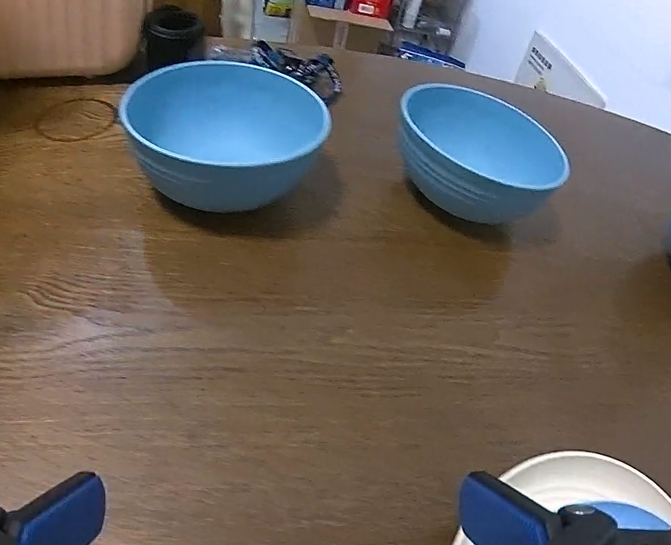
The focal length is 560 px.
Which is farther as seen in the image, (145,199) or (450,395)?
(145,199)

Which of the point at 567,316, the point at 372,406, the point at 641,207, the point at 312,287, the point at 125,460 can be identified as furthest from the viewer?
the point at 641,207

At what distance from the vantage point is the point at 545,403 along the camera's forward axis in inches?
14.14

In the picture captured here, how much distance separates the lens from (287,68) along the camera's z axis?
0.571m

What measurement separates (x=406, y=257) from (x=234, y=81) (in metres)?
0.201

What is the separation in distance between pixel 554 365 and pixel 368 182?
0.219m

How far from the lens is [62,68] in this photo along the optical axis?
489 millimetres

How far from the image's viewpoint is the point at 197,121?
44.2cm

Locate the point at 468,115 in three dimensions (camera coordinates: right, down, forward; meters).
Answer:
(0.128, -0.151, 0.507)

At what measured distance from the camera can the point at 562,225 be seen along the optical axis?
51.3 cm

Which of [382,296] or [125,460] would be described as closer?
[125,460]

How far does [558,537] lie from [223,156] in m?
0.414

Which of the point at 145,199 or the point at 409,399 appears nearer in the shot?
the point at 409,399

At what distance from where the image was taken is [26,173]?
407 mm

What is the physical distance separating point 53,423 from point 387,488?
192mm

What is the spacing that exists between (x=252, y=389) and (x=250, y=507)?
0.073 metres

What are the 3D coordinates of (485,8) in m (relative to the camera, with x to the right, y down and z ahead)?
(0.571, -0.992, 1.864)

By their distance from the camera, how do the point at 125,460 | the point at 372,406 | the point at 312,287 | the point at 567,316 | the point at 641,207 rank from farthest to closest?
the point at 641,207 > the point at 567,316 > the point at 312,287 > the point at 372,406 > the point at 125,460

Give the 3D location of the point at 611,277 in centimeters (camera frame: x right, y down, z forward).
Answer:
(25.9, -0.2, 47.9)

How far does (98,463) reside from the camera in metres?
0.264

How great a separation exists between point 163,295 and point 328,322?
0.109m

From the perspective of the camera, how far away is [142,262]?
1.202 feet

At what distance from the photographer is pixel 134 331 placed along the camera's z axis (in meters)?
0.327
